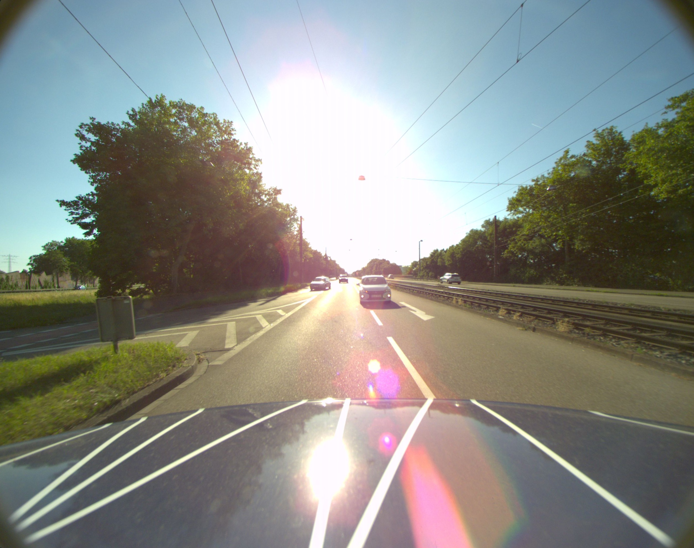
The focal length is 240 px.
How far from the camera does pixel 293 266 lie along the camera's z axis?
52530mm

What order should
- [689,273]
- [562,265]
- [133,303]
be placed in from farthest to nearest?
[562,265], [689,273], [133,303]

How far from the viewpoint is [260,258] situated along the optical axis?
3444 cm

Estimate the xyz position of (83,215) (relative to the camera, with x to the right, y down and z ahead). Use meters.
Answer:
(-18.76, -4.30, 17.23)

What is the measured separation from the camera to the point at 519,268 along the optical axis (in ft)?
120

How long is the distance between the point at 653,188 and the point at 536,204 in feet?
31.2

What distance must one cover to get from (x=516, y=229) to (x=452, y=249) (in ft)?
53.7

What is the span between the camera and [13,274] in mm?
56690

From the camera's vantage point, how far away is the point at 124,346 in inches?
163

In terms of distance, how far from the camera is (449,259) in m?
54.9

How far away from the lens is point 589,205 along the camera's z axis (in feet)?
85.2

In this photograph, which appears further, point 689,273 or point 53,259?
point 53,259

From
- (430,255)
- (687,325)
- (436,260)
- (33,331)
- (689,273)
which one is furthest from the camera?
(430,255)

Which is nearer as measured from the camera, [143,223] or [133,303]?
[133,303]

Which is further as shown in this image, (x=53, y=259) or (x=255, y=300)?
(x=53, y=259)

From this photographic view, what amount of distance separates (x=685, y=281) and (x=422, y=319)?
1003 inches

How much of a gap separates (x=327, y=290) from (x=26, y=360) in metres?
20.5

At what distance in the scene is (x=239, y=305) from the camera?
1570 centimetres

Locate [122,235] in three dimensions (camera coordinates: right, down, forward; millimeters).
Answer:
(-17297, -3120, 18687)

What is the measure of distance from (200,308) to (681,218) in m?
35.1

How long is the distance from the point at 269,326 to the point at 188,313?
7.41 m

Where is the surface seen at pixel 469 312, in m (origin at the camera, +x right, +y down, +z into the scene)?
(4.51, 1.35, 9.10)

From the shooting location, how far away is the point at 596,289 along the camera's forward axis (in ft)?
77.1
